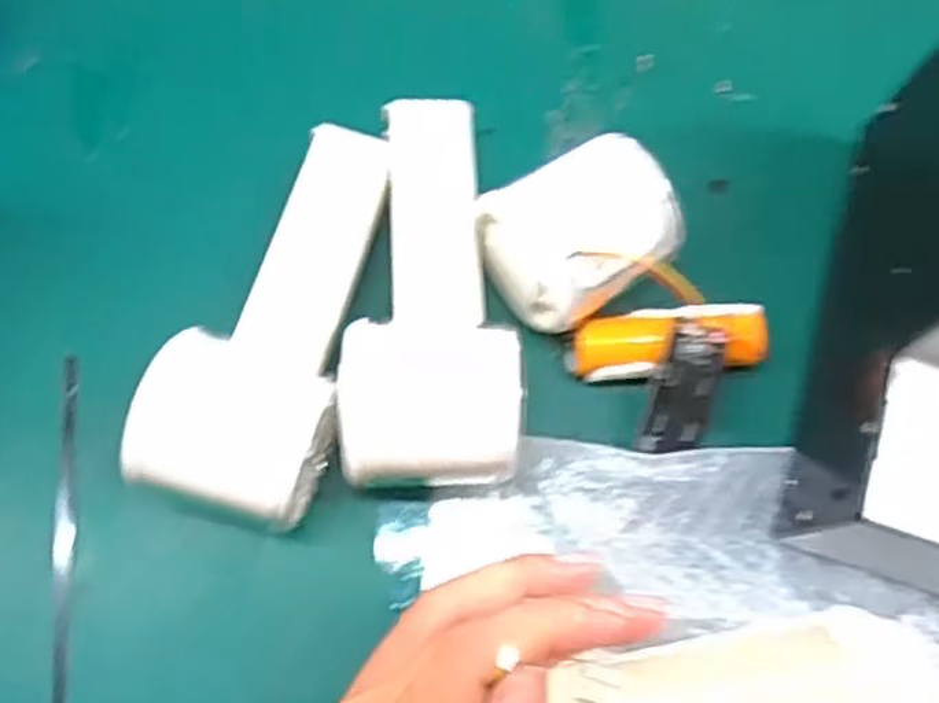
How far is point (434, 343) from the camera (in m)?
0.324
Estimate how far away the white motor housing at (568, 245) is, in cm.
35.1
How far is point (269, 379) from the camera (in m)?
0.311
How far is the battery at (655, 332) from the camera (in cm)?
35.4
